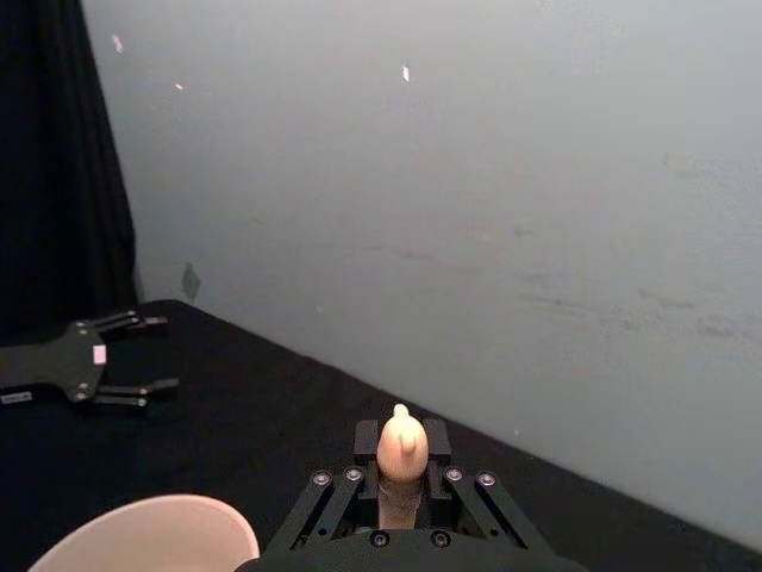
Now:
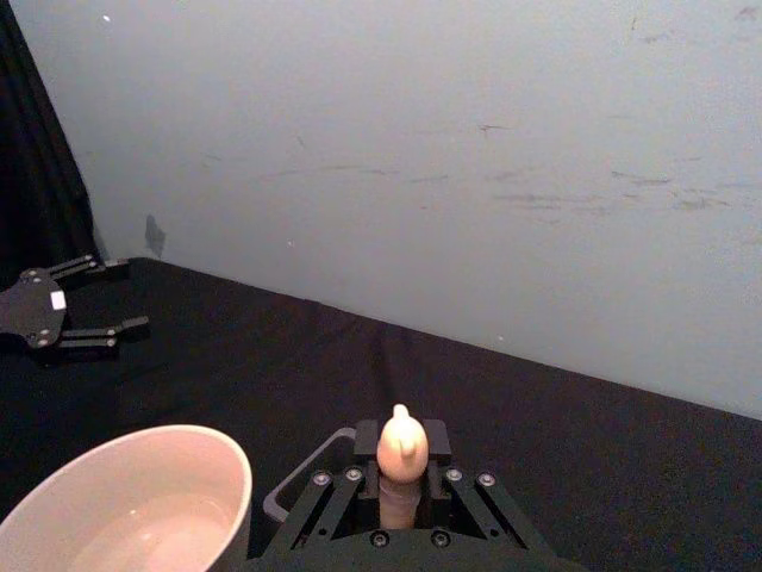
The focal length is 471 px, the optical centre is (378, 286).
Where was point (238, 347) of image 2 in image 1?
[259, 409]
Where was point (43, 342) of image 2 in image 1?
[80, 396]
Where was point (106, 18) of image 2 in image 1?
[178, 86]
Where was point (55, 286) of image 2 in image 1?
[98, 340]
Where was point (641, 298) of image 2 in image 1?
[661, 414]
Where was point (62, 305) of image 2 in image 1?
[102, 360]
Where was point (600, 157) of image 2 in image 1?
[628, 275]
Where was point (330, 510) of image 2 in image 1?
on the gripper
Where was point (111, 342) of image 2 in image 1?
[142, 402]
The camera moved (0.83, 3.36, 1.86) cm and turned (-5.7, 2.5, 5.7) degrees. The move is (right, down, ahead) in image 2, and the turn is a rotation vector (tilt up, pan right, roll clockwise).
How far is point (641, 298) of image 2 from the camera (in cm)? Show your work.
Match in image 1: (661, 414)
Lens distortion: small
With the camera's turn undone = (661, 414) rotated by (5.7, -2.5, -5.7) degrees = (637, 336)
Parallax in y = 336 − 298 = 38 px
Pixels from centre = 336 − 286 = 50 px
Depth = (focal length × move down − pixels from centre × move ahead) / parallax = (471 × 3.36 − 50 × 1.86) / 38 = (1582.56 − 93) / 38 = 1489.56 / 38 = 39.2 cm
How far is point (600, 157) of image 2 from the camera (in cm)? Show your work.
Match in image 1: (628, 275)
Lens distortion: small
With the camera's turn undone = (628, 275) rotated by (5.7, -2.5, -5.7) degrees = (600, 205)
Parallax in y = 205 − 157 = 48 px
Pixels from centre = 205 − 286 = -81 px
Depth = (focal length × move down − pixels from centre × move ahead) / parallax = (471 × 3.36 − (-81) × 1.86) / 48 = (1582.56 − (-150.66)) / 48 = 1733.22 / 48 = 36.1 cm
